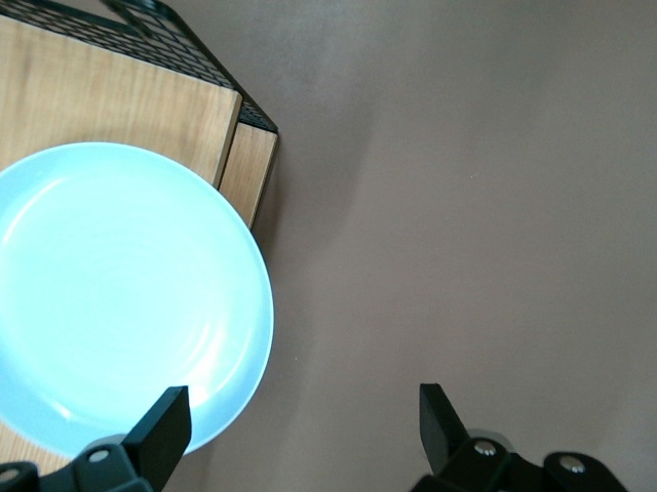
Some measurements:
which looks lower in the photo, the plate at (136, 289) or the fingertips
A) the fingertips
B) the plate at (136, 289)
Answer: A
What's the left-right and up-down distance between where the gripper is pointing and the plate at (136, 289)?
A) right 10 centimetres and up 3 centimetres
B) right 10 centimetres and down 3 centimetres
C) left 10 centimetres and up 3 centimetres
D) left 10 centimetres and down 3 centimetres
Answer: C
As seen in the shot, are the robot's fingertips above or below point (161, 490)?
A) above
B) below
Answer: A
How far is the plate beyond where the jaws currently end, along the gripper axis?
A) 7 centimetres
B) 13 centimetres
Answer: A
